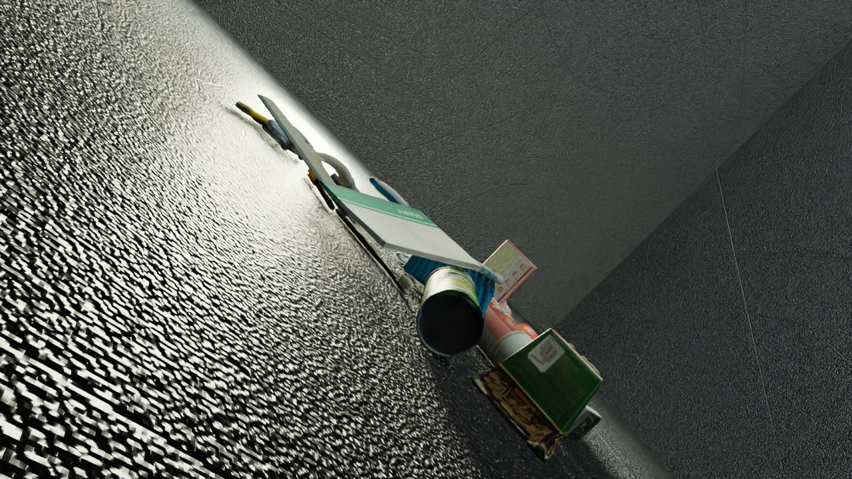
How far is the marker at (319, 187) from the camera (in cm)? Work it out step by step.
Edges: (307, 170), (334, 209)
Actual span across the line of sight ≈ 6.8 cm
Span in pixels = √((334 − 307)² + (209 − 170)²) = 47 px
Focal length ≈ 610 px
Distance from the camera = focal length × actual span ÷ span in pixels = 610 × 6.8 ÷ 47 = 88.3 cm
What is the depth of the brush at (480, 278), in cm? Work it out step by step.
Edges: (369, 180), (497, 286)
Actual span across the line of sight ≈ 26.0 cm
Span in pixels = √((497 − 369)² + (286 − 180)²) = 166 px
Distance from the camera = focal length × actual span ÷ span in pixels = 610 × 26.0 ÷ 166 = 95.5 cm
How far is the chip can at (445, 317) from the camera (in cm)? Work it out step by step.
Edges: (447, 266), (447, 357)
Actual span across the line of sight ≈ 10.9 cm
Span in pixels = 357 − 266 = 91 px
Distance from the camera = focal length × actual span ÷ span in pixels = 610 × 10.9 ÷ 91 = 73.1 cm
